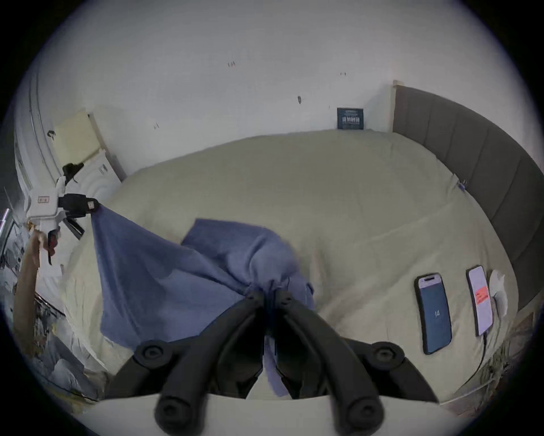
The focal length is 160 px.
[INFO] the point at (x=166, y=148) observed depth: 95.8 cm
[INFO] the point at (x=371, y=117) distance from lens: 76.0 cm
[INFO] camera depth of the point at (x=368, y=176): 42.0 cm
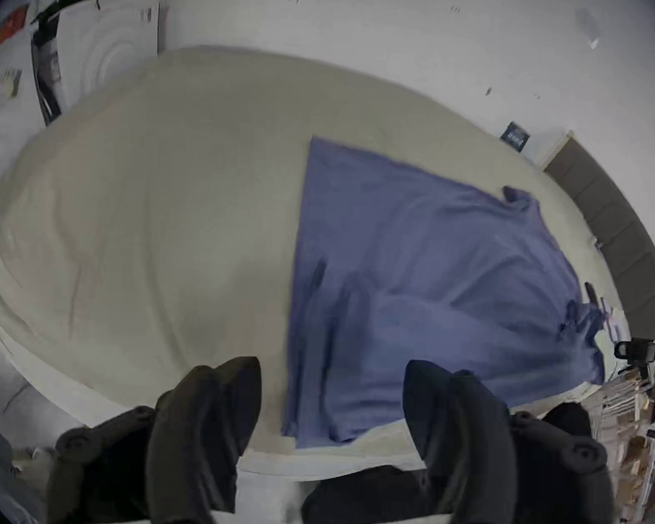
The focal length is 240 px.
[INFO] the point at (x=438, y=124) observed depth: 58.8 cm
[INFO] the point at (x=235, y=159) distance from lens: 27.2 cm
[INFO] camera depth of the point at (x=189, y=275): 18.5 cm
